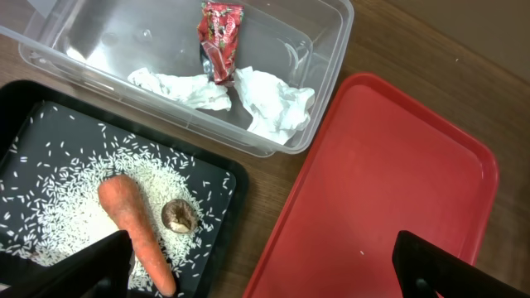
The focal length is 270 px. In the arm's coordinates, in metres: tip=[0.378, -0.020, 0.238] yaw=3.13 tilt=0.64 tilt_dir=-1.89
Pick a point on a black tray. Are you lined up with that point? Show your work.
Black tray: pixel (26, 96)
Where the gripper would land if lowered straight down: (220, 204)
Offset right in the image ≈ -0.214 m
Offset up in the image ≈ 0.117 m
Image right, in the arm's axes = (cos(yaw), sin(yaw)) = (cos(3.13), sin(3.13)) = (-1.000, 0.012)
Image up, in the arm's axes = (-sin(yaw), cos(yaw)) = (-0.012, -1.000)
Move = offset right × image right + offset up × image up = -0.214 × (-1.000, 0.012) + 0.117 × (-0.012, -1.000) = (0.213, -0.120) m
Goal = tip + move = (0.378, -0.020) + (0.213, -0.120) = (0.591, -0.140) m
Length of the move = √(0.213² + (-0.120)²) = 0.244 m
Lined up (within 0.02 m)? 0.244 ≥ 0.02, so no
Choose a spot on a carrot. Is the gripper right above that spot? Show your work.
Carrot: pixel (120, 197)
Where the gripper would land if lowered straight down: (220, 204)
Offset right in the image ≈ -0.106 m
Offset up in the image ≈ 0.010 m
Image right, in the arm's axes = (cos(yaw), sin(yaw)) = (cos(3.13), sin(3.13)) = (-1.000, 0.012)
Image up, in the arm's axes = (-sin(yaw), cos(yaw)) = (-0.012, -1.000)
Move = offset right × image right + offset up × image up = -0.106 × (-1.000, 0.012) + 0.010 × (-0.012, -1.000) = (0.106, -0.011) m
Goal = tip + move = (0.378, -0.020) + (0.106, -0.011) = (0.484, -0.031) m
Length of the move = √(0.106² + (-0.011)²) = 0.107 m
Lined up (within 0.02 m)? 0.107 ≥ 0.02, so no
